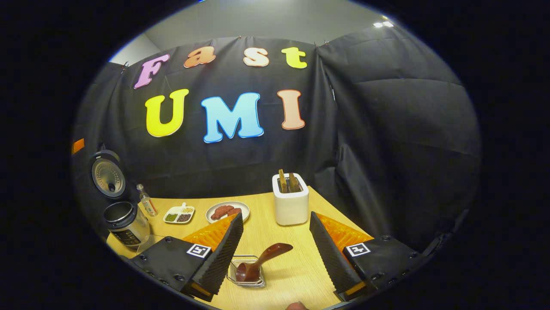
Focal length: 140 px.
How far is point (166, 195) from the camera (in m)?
0.69
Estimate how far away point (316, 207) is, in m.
0.52
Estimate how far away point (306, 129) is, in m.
0.97
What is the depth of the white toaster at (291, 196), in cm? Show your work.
Actual span ≈ 10.5 cm
Edges: (274, 199), (308, 195)
Span in the image = √((308 - 274)² + (199 - 195)²) = 34 px
Depth = focal length · actual span / span in the image = 140 · 10.5 / 34 = 43.2 cm
